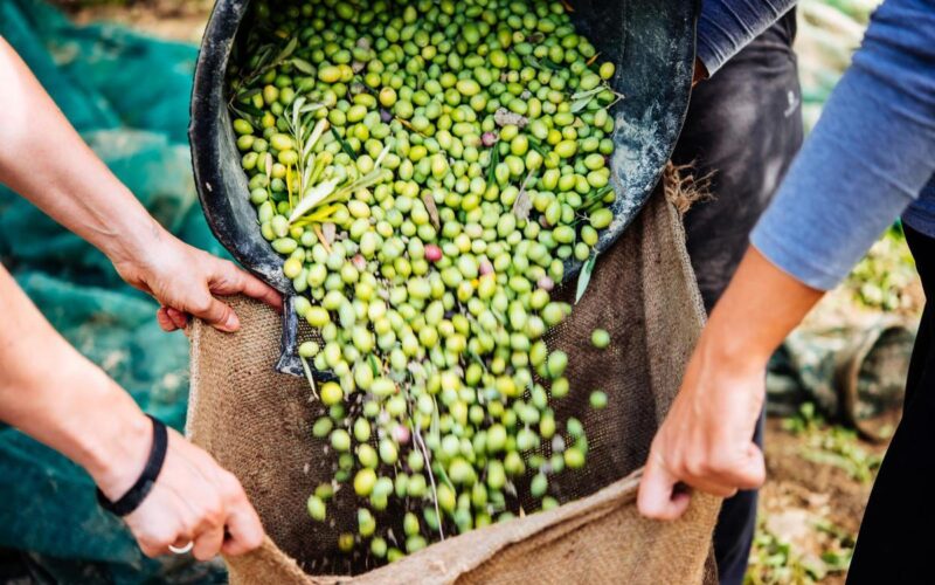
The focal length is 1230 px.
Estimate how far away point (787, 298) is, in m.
0.752
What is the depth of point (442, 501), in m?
1.005
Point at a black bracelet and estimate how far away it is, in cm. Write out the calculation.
Position in the image: (144, 476)
Endpoints: (116, 514), (167, 432)
Span in the image = sqrt((167 - 116)^2 + (514 - 432)^2) = 97 px
Real span: about 6.3 cm
Distance from the camera = focal length * real span / span in the image = 1230 * 6.3 / 97 = 79.9 cm
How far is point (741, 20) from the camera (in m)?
1.006
